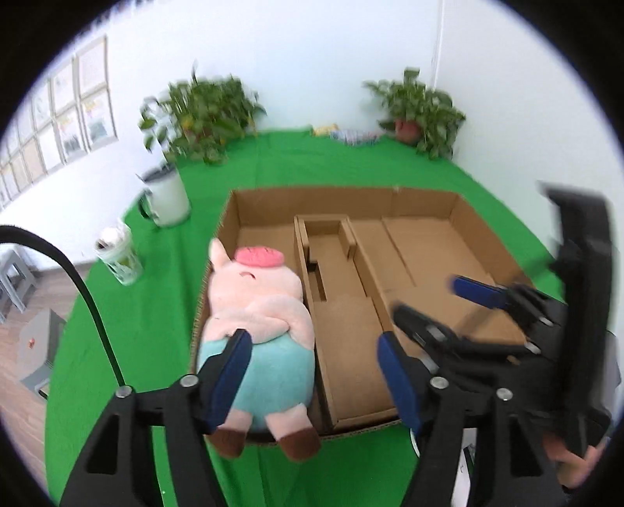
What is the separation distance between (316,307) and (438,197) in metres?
0.35

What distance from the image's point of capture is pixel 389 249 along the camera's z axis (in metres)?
0.39

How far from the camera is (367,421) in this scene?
154 millimetres

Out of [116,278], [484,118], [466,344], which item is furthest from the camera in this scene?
[484,118]

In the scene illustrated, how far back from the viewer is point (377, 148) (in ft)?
2.76

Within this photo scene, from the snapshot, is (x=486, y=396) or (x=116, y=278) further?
(x=116, y=278)

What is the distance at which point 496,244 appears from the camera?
1.079ft

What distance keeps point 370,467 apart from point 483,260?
0.38m

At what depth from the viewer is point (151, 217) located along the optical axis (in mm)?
397

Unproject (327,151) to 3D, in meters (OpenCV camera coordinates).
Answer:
(0.044, -0.407, 0.756)

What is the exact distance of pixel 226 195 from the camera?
0.51m

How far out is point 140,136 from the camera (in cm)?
83.3

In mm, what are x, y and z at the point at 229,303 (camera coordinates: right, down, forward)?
(-66, 27, 180)

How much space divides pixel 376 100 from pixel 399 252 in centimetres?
93.9

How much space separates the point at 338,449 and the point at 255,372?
12.6 centimetres

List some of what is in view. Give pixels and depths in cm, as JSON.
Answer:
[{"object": "green cloth", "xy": [156, 304], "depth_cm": 28.9}, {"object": "pink plush pig", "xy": [261, 331], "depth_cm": 16.7}, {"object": "shallow cardboard box", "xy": [343, 201], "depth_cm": 40.3}, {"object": "printed cup", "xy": [119, 255], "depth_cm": 27.2}, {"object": "white mug", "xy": [167, 199], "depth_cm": 38.3}]

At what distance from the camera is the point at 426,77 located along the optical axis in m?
0.79

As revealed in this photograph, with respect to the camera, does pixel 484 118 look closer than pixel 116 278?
No
